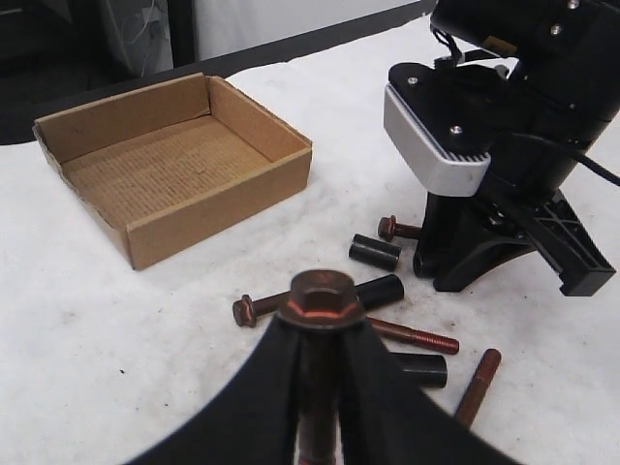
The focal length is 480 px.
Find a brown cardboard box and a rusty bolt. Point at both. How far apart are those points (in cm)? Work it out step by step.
Brown cardboard box: pixel (170, 162), depth ≈ 40.8 cm
Rusty bolt: pixel (442, 344), depth ≈ 28.5 cm
Difference in the image plane ≈ 23.1 cm
Depth difference = 40.8 − 28.5 = 12.3 cm
Distance = √(difference in the image plane² + depth difference²) = √(23.1² + 12.3²) = 26.2 cm
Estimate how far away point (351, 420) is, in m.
0.092
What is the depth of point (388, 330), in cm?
28.7
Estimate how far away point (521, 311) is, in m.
0.317
